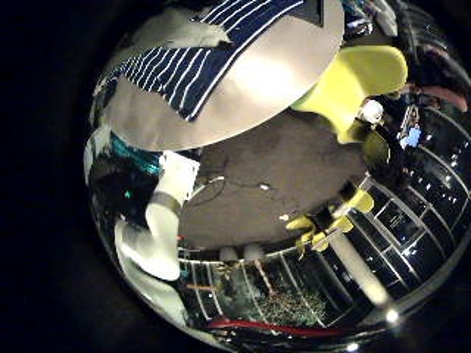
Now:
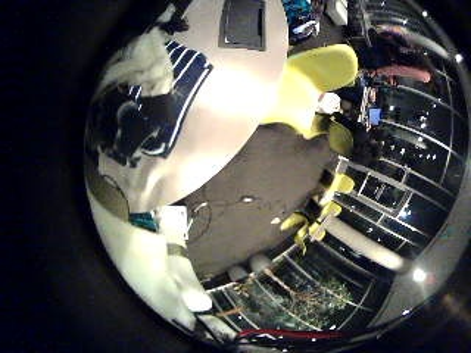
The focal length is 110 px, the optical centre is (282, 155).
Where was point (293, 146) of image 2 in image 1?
[325, 148]
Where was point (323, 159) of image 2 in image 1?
[350, 170]
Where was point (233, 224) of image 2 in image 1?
[242, 206]
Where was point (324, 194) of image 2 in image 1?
[340, 207]
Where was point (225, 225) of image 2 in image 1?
[235, 205]
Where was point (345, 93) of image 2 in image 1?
[388, 105]
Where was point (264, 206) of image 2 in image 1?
[278, 199]
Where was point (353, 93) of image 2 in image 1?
[397, 108]
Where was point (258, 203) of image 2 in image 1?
[273, 194]
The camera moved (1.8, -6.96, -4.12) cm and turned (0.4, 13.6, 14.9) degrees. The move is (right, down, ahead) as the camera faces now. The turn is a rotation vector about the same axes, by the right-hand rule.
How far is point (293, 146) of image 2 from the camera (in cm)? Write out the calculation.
In image 1: (325, 148)
Lens distortion: small
Corrected for the turn = (325, 148) rotated by (-0.4, -13.6, -14.9) degrees = (294, 142)
Parallax in y = 142 − 146 = -4 px, too small to triangulate
Depth ≈ 163.2 cm
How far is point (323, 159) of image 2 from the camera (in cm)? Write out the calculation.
In image 1: (350, 170)
Lens distortion: too large to triangulate
Depth ≈ 247.1 cm
